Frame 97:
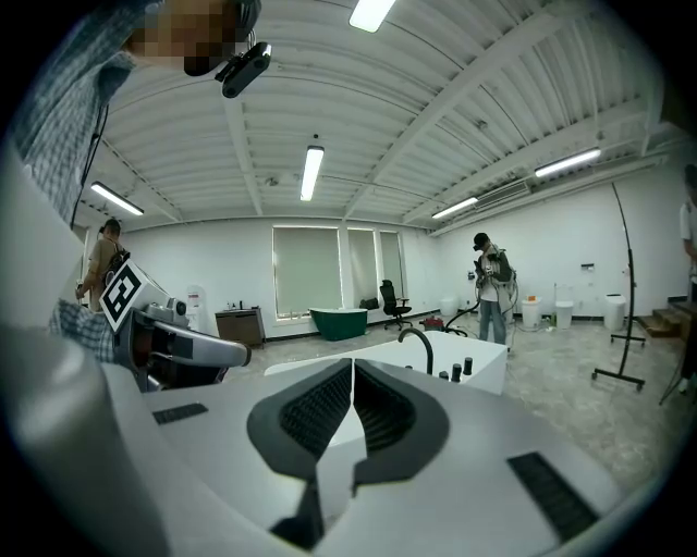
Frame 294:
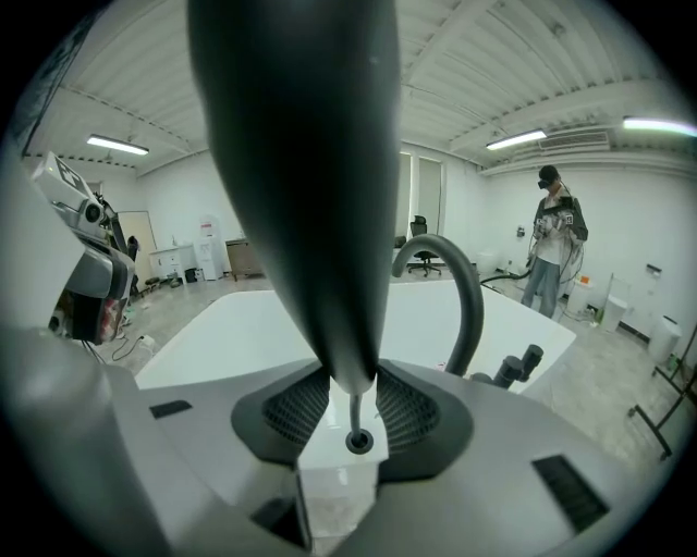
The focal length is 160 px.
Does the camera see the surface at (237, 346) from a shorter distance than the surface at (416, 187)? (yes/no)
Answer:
Yes
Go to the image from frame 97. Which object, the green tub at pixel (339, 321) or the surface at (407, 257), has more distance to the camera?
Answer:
The surface at (407, 257)
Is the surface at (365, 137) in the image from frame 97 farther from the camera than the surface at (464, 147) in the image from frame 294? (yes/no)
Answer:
No
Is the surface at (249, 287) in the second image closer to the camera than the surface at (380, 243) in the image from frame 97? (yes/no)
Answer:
Yes
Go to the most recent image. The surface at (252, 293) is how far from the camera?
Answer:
0.81 m
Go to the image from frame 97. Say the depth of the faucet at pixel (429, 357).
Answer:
0.60 m
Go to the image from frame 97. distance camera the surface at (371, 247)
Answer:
4.46 m
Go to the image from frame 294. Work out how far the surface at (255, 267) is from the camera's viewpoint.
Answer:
2.79 m
